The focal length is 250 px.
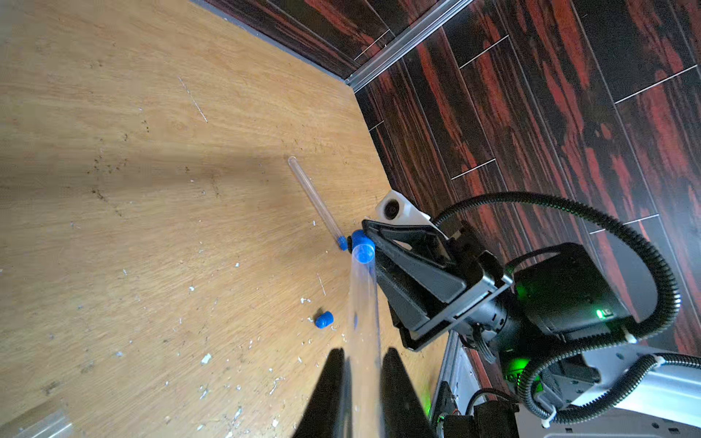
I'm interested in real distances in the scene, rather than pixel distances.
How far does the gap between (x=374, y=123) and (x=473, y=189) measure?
326 millimetres

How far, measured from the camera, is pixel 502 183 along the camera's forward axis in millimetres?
606

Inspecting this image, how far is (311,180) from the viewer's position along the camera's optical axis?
16.07 inches

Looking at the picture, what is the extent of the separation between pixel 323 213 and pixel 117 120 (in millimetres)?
248

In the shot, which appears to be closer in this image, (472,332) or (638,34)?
(472,332)

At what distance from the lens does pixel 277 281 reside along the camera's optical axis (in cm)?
28.9

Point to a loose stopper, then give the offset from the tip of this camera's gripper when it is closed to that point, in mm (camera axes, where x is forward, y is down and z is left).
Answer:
[323, 319], offset (221, 68, 46)

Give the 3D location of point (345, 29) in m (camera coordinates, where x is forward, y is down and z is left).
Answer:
(0.521, -0.383, 0.029)

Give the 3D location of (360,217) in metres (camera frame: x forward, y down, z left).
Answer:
(0.501, -0.008, -0.004)

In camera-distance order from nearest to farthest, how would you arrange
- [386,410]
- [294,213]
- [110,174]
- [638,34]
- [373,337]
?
[386,410] → [373,337] → [110,174] → [294,213] → [638,34]

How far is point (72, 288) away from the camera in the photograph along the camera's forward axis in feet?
0.526

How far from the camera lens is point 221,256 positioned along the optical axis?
0.806 feet

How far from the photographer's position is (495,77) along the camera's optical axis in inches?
22.70

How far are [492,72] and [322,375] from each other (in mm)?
705

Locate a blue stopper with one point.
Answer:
(343,243)

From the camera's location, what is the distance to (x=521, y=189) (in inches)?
23.27

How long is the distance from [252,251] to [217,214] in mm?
52

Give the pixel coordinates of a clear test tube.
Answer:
(363, 303)

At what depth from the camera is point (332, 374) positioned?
0.073 m

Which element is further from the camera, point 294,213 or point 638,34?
point 638,34
